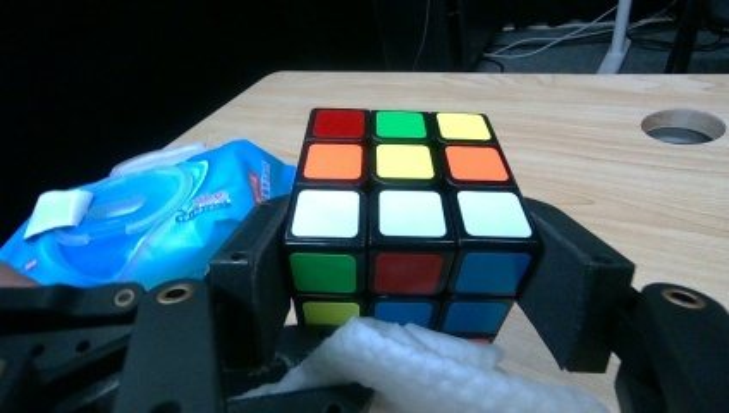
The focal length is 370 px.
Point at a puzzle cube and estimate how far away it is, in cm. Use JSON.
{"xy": [413, 224], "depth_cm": 7.5}
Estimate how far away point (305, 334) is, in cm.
10.2
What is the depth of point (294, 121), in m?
0.466
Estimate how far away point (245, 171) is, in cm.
28.3
